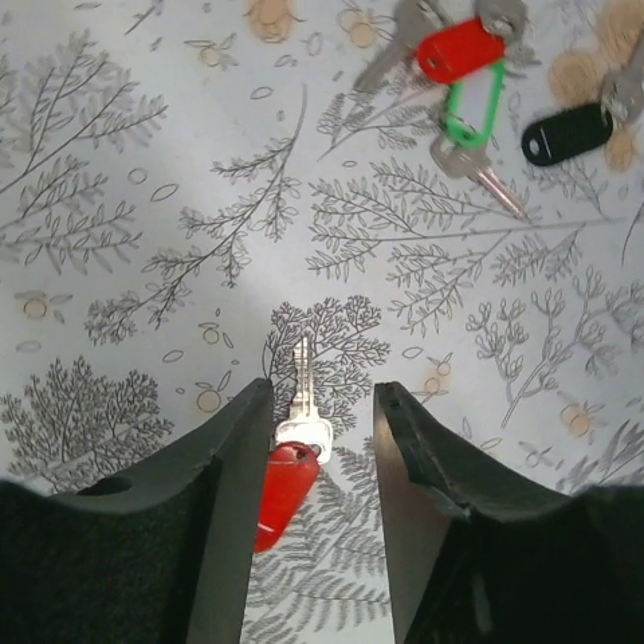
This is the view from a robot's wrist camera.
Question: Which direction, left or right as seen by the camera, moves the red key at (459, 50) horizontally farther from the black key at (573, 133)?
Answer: left

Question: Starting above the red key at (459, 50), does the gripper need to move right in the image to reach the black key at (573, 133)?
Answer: yes

